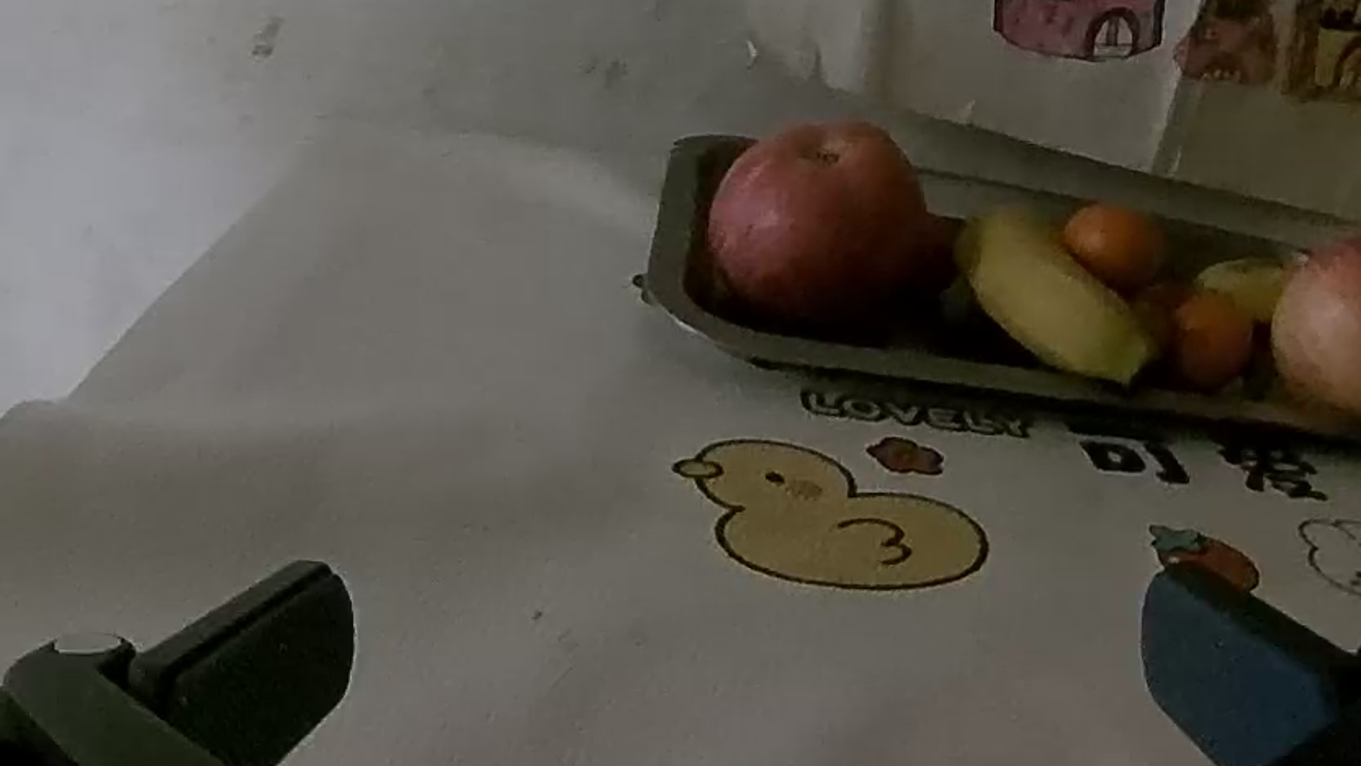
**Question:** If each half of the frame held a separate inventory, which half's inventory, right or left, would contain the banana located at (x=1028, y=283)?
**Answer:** Right

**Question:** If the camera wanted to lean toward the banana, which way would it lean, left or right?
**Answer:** Right

